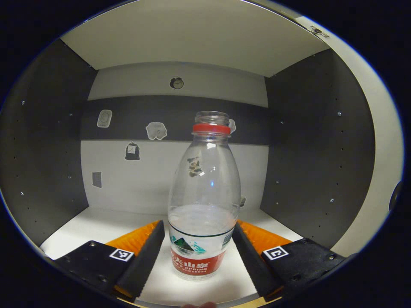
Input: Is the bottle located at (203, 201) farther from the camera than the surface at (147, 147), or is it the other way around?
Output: surface at (147, 147)
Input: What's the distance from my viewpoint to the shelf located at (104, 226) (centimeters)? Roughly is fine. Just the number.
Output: 19
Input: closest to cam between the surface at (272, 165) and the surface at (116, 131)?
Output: surface at (116, 131)
